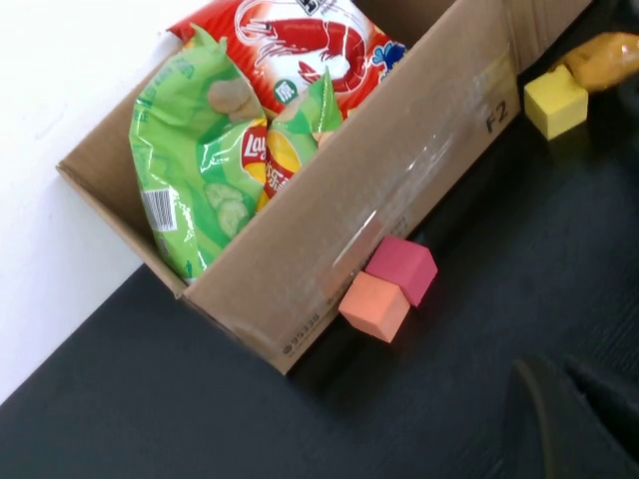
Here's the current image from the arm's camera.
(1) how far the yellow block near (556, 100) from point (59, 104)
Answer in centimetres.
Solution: About 39.9 centimetres
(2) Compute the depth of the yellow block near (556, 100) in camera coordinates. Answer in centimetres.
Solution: About 49.3 centimetres
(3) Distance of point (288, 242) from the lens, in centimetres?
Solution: About 39.6 centimetres
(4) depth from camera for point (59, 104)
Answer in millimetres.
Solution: About 484 millimetres
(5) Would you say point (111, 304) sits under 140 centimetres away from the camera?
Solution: Yes
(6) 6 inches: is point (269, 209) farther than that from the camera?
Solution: Yes
